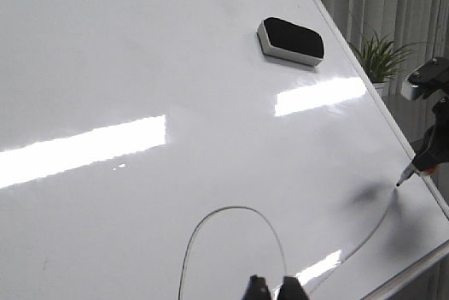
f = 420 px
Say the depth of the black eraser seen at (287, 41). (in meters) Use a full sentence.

The black eraser seen at (287, 41) appears at a camera distance of 0.653 m.

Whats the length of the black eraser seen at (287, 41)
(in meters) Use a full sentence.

The longest visible dimension of the black eraser seen at (287, 41) is 0.115 m.

